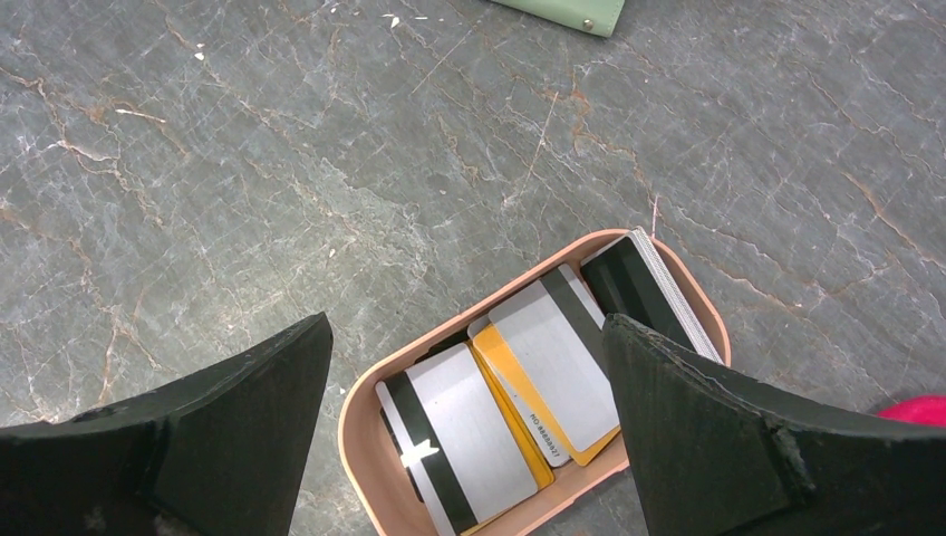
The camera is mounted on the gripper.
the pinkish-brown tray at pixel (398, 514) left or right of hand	left
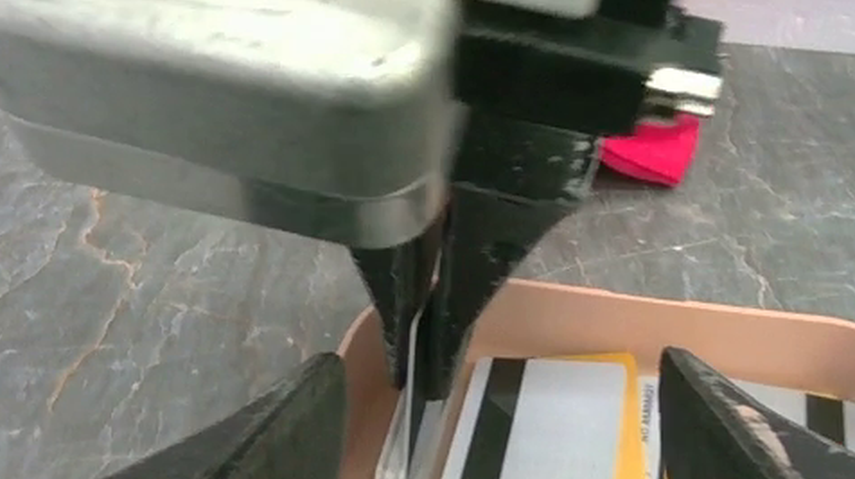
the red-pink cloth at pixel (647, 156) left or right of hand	right
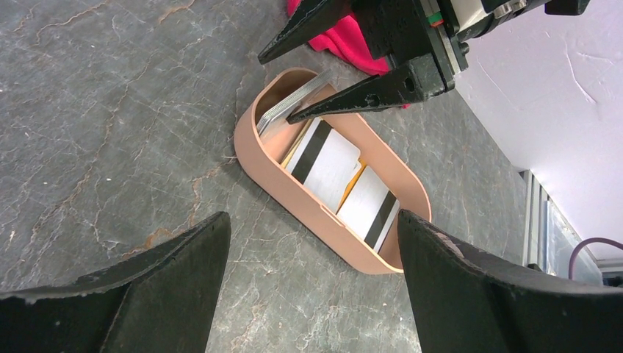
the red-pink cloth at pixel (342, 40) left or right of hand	right
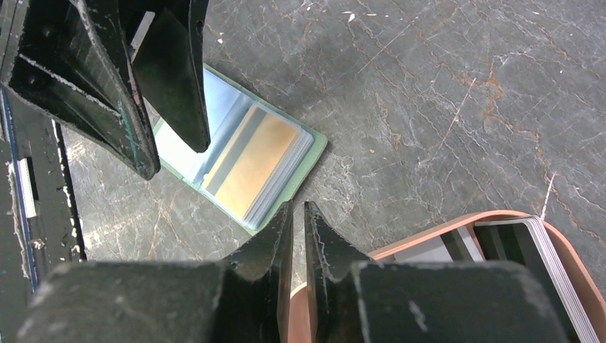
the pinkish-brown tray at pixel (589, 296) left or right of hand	right
